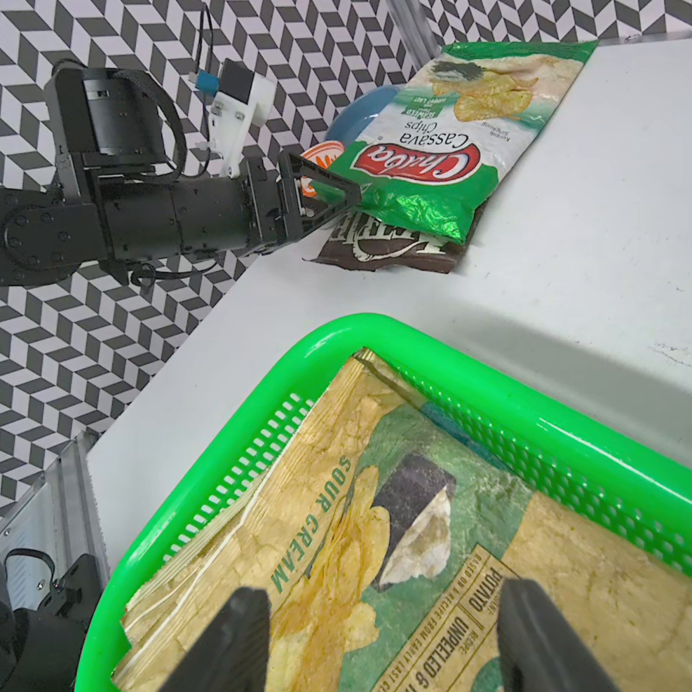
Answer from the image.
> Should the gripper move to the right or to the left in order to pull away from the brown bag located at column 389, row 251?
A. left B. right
A. left
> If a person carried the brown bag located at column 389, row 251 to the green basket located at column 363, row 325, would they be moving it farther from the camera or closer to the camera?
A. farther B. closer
B. closer
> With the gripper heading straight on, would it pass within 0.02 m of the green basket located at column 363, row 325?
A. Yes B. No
B. No
